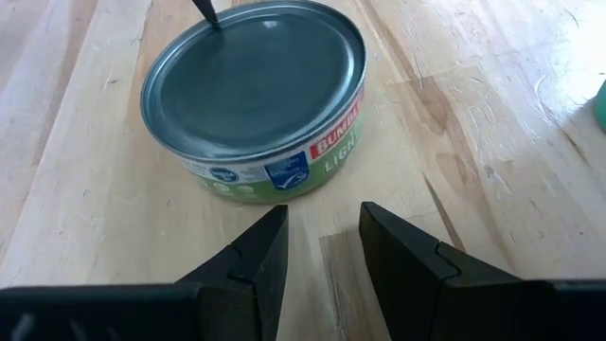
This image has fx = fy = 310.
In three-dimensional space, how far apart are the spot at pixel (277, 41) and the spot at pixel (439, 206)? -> ~0.088 m.
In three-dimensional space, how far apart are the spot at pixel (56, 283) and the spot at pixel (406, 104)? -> ~0.158 m.
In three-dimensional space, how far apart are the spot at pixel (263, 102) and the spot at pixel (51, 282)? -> ~0.107 m.
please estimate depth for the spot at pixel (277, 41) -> ~0.122 m.
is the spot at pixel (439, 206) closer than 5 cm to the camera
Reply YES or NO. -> NO.
